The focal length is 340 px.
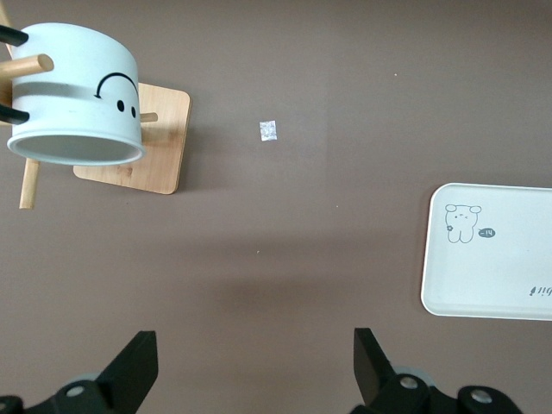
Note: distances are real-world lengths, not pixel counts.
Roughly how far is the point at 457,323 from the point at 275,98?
0.478 meters

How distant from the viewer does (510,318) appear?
1.824 feet

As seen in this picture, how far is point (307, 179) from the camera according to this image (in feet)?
1.738

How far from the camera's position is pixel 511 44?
0.512 meters

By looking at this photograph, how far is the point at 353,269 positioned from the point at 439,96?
306mm

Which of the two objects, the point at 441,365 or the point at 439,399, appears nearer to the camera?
the point at 439,399

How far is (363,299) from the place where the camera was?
552 millimetres

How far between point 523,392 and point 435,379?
0.154 metres

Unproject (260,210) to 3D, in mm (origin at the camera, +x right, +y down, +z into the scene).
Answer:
(-28, 0, 534)

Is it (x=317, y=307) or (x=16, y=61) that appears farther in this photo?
(x=317, y=307)

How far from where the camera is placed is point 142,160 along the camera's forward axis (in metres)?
0.513

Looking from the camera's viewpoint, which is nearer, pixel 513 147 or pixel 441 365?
pixel 513 147

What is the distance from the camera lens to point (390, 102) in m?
0.519

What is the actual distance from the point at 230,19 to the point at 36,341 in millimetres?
607

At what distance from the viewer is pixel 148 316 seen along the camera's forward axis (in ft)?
1.802

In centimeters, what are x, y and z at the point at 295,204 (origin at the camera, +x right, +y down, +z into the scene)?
(2.7, -0.9, 53.4)

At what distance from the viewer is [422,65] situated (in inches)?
20.23

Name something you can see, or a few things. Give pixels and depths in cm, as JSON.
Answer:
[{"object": "small white scrap", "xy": [269, 130], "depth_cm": 52.1}]
